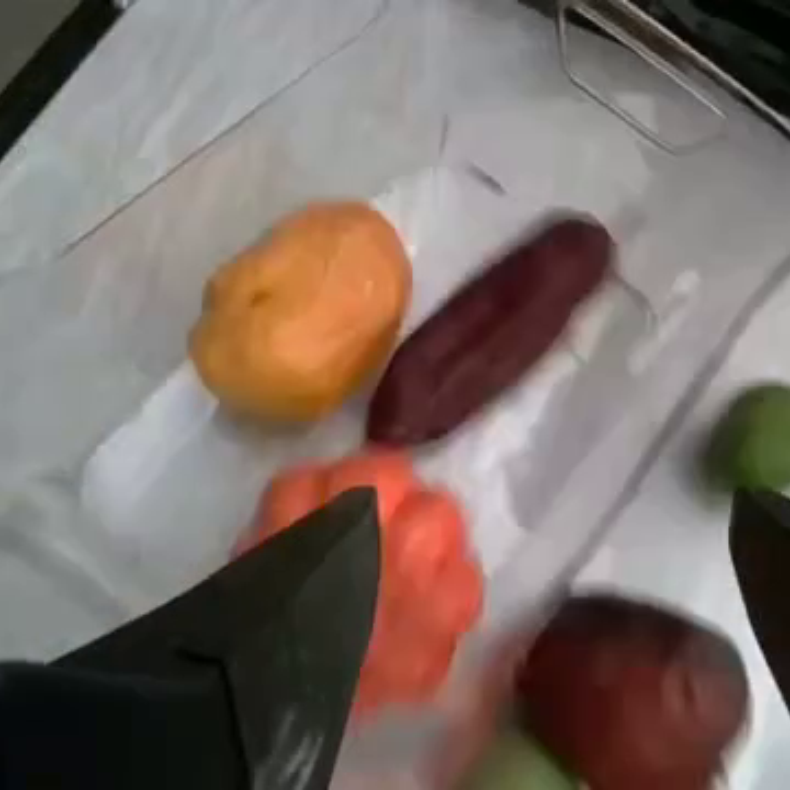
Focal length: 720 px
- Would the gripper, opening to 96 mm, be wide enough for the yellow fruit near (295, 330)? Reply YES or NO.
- YES.
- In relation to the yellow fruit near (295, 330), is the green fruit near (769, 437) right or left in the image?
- Right.
